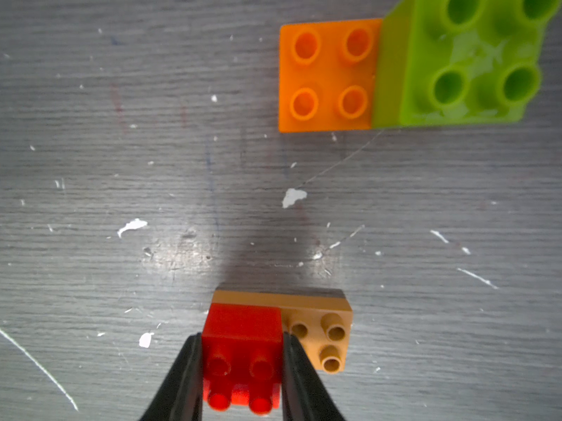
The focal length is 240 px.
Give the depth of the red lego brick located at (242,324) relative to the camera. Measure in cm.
Maybe 9.3 cm.

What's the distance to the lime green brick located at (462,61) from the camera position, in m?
Looks like 0.064 m.

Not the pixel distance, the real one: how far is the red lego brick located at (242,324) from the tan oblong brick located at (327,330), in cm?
~3.6 cm

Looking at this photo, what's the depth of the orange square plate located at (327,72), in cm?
About 7.9 cm.

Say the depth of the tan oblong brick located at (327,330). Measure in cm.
Depth: 10.3 cm.

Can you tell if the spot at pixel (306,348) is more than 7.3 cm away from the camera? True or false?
true

